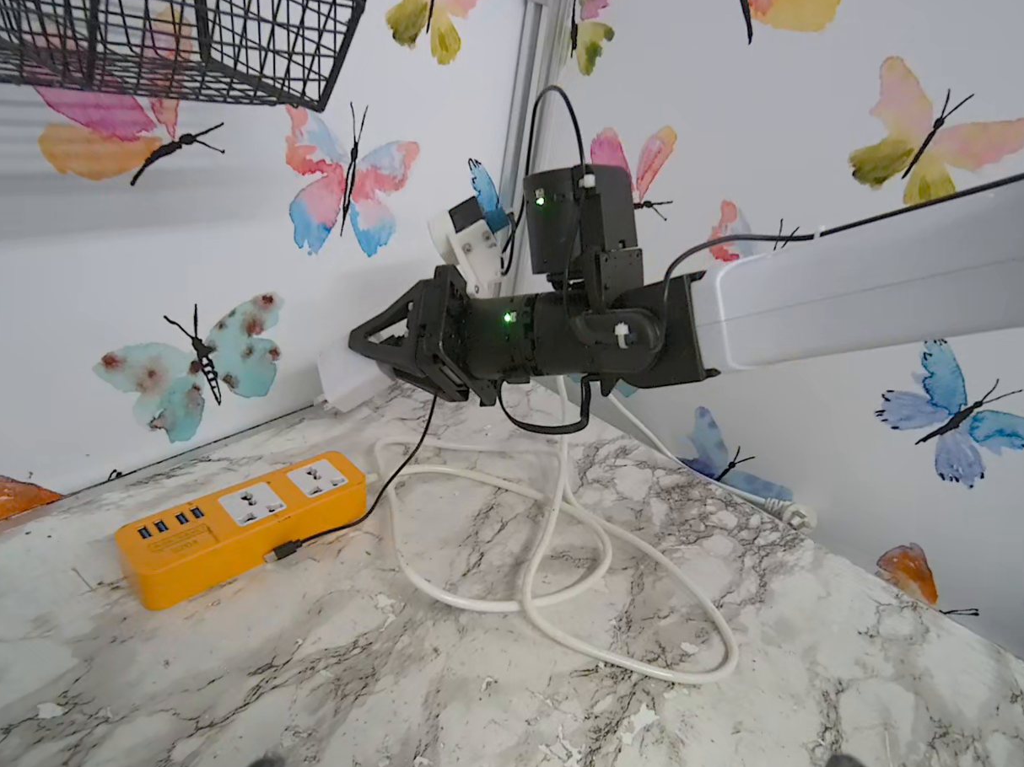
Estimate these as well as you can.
Can I get the width of the orange power strip?
Answer:
That'd be about 2.1 inches.
How far does the orange power strip lie from the point of view of this shot?
Answer:
Estimated at 14.0 inches.
